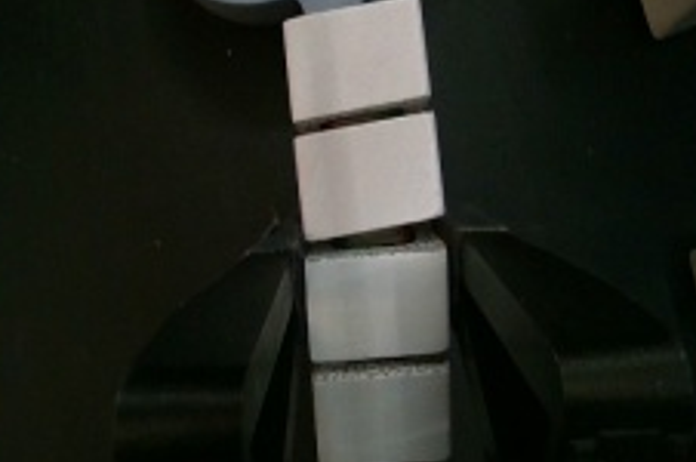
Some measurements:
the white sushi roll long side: 0.03 m.
